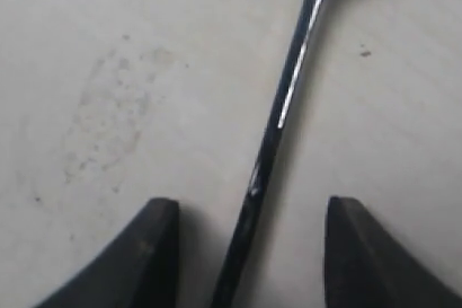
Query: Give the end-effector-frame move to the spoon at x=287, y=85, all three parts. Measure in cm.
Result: Right by 0.7cm, up by 3.1cm, forward by 1.2cm
